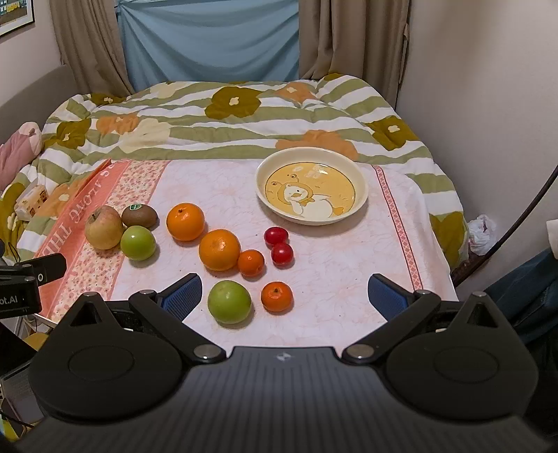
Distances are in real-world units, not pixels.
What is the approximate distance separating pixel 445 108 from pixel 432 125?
13.5 centimetres

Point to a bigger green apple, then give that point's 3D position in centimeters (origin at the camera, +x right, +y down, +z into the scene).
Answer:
[228,301], at (-6.2, 9.8, 28.2)

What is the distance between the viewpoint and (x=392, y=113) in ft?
3.416

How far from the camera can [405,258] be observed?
374mm

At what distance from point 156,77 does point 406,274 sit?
1785 mm

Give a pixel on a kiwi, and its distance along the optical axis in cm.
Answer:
[139,216], 38.0 cm

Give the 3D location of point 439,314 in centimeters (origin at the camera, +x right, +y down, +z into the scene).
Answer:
(5.6, 3.6, 7.6)

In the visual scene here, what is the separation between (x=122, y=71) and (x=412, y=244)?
5.834 feet

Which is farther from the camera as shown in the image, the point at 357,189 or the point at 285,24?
the point at 285,24

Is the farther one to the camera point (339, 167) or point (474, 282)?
point (474, 282)

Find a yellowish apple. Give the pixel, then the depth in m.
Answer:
[104, 227], 0.337 m

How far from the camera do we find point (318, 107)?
1.000 metres

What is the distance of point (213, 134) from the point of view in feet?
3.036

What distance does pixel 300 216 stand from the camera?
421 millimetres

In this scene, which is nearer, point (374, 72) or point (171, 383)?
point (171, 383)

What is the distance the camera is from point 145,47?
1240 mm

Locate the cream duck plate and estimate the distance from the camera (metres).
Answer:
[362, 194], 0.425 metres

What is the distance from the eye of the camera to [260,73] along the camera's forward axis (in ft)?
4.833

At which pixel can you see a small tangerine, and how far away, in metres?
[251, 262], 0.336 metres

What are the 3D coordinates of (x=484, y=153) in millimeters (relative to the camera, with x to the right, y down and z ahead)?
(775, -237, 757)

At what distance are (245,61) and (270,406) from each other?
170.9cm

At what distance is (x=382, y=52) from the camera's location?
48.20 inches

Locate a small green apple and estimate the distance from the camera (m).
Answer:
(138, 243), 0.336 m
